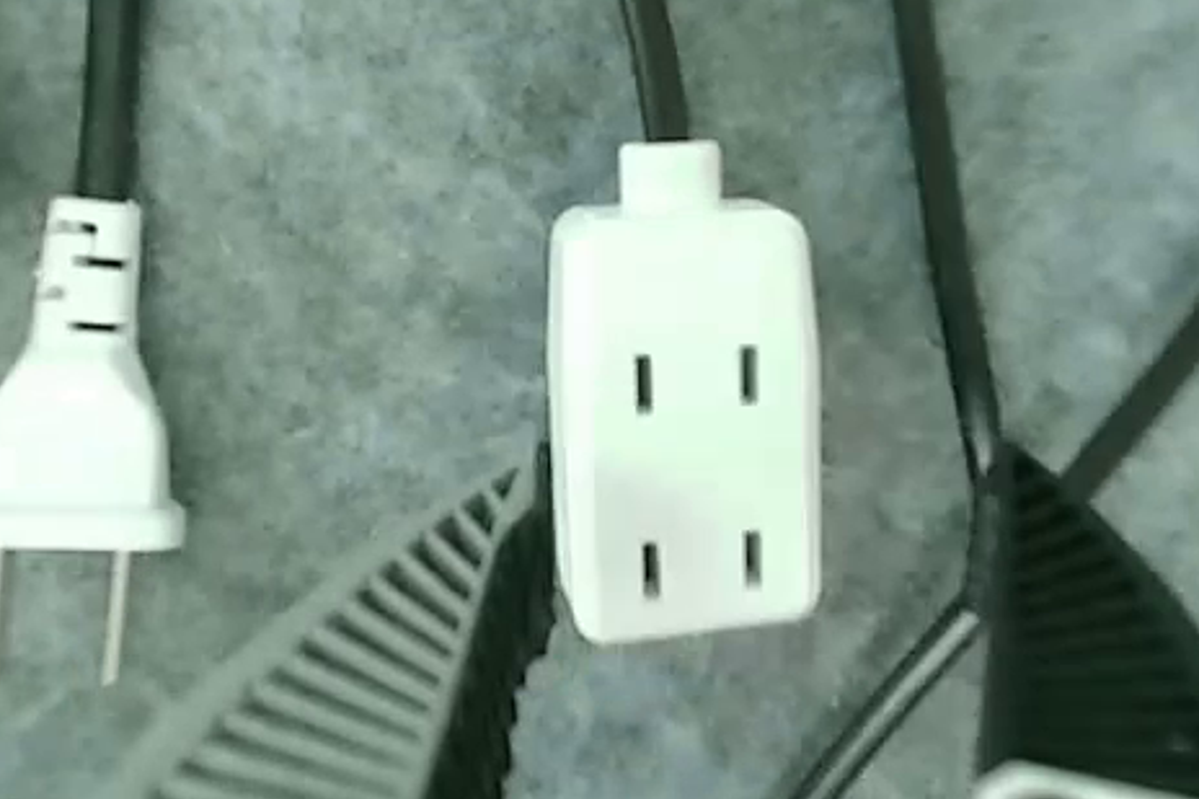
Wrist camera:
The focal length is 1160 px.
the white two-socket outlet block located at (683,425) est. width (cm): 3
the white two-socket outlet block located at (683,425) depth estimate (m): 0.13
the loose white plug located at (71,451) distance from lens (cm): 13
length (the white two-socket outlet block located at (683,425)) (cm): 6
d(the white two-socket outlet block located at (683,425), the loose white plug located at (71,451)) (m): 0.07
